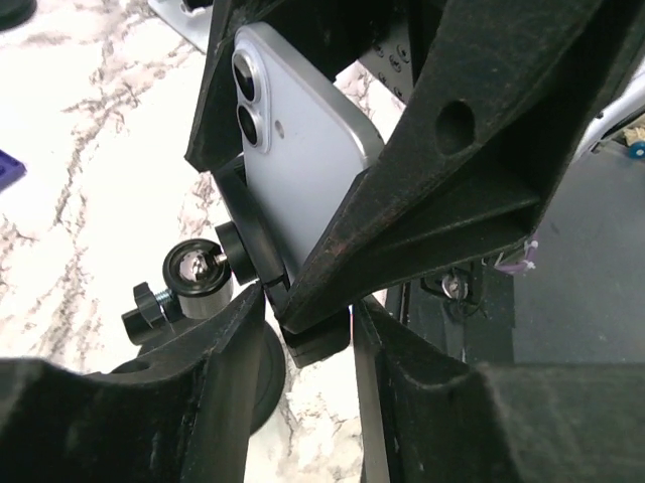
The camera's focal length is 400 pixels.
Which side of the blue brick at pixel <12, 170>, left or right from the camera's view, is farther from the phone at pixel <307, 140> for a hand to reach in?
left
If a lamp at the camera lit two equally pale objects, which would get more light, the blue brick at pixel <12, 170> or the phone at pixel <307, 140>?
the phone
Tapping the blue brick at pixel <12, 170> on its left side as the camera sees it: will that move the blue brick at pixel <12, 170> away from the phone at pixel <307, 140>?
no
